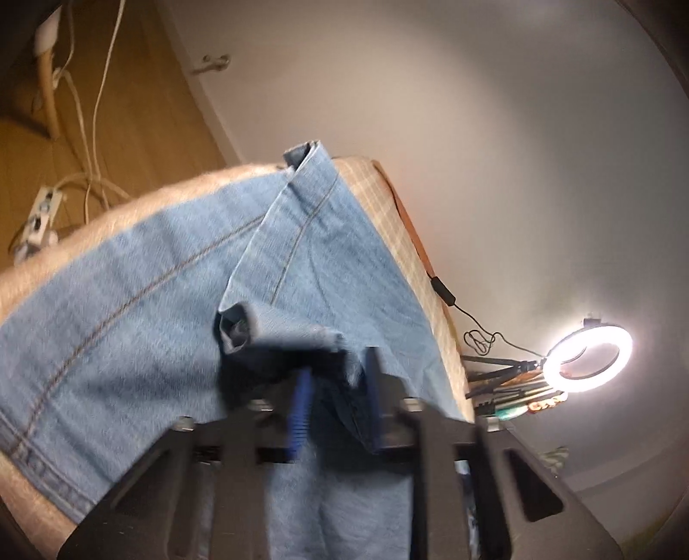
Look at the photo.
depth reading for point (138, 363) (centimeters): 6.1
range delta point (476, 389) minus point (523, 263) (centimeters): 10.8
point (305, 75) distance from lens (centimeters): 39.9
